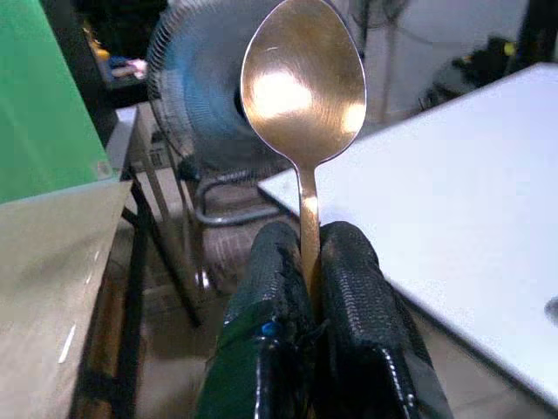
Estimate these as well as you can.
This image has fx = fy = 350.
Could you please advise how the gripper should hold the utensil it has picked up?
Keep a firm, steady grip on the narrow handle so that it doesn't twist or slip.
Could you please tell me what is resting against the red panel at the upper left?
The panel at the upper left is actually green, not red.
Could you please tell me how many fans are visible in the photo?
There is one fan visible.
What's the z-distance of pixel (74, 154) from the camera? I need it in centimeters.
49.2
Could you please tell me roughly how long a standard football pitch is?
About 100 to 110 metres.
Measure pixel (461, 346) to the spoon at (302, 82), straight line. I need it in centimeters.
24.1
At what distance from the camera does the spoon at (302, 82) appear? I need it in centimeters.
11.7
